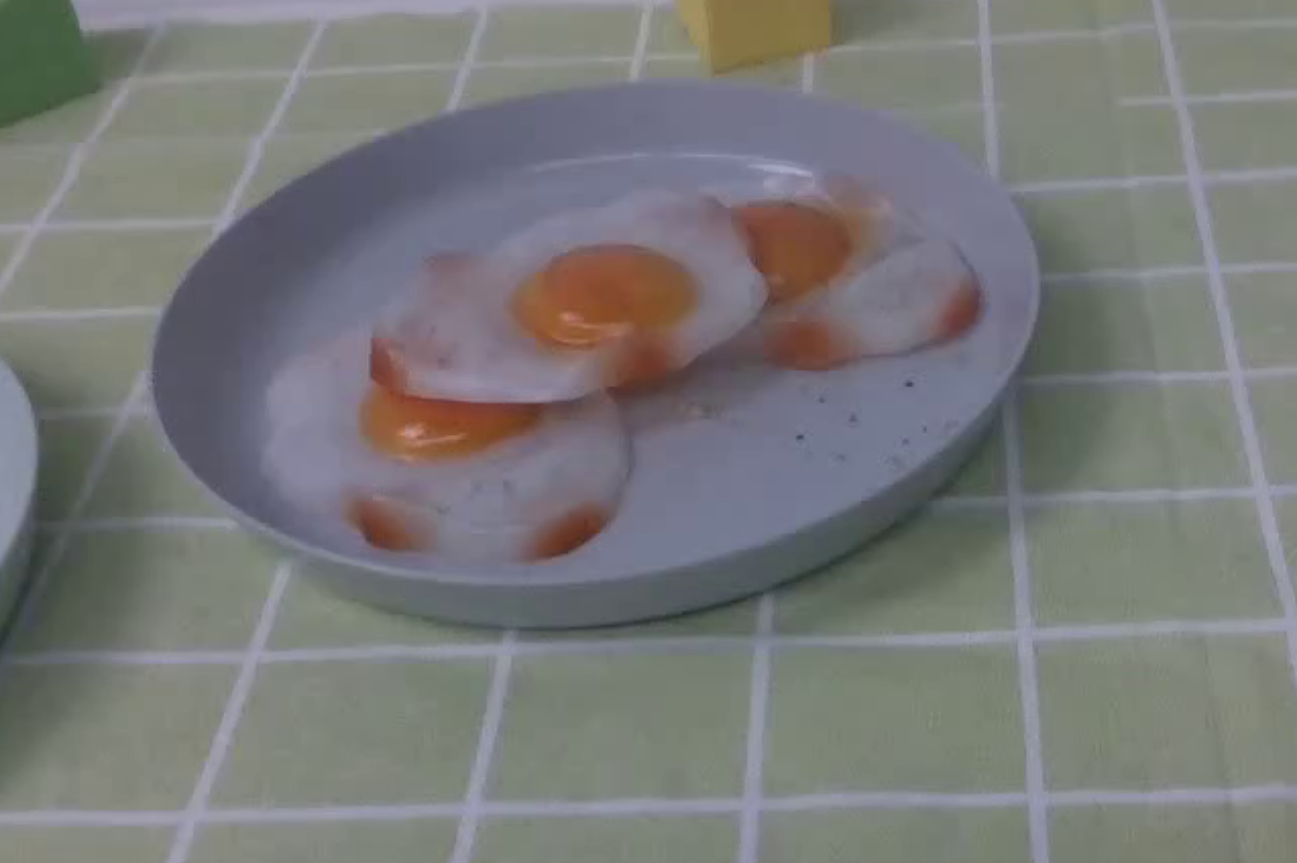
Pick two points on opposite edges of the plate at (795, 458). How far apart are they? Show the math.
Physical span ≈ 18.5 cm
Edge pixels: (154, 405), (1036, 307)
Apparent span = √((1036 − 154)² + (405 − 307)²) = 887 px
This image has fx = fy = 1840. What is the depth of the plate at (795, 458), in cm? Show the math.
Distance from the camera = focal length × physical span ÷ apparent span = 1840 × 18.5 ÷ 887 = 38.4 cm
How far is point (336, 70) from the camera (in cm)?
52.1
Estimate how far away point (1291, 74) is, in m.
0.480
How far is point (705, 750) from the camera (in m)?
0.319
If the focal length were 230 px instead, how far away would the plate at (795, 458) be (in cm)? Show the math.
Distance from the camera = focal length × physical span ÷ apparent span = 230 × 18.5 ÷ 887 = 4.8 cm
